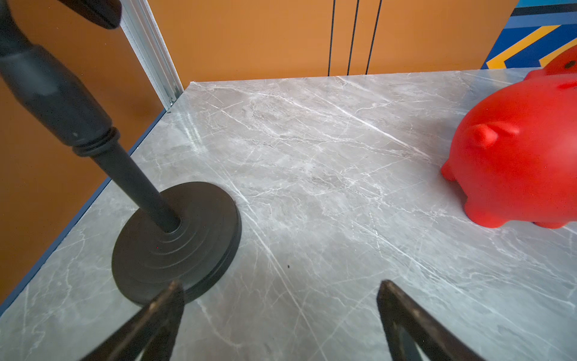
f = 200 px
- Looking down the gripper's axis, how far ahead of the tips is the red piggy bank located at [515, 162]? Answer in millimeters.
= 64
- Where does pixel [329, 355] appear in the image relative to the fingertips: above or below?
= below
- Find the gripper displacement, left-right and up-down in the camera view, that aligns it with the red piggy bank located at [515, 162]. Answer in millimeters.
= right by 159, up by 35
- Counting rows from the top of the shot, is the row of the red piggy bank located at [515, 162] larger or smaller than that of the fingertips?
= smaller
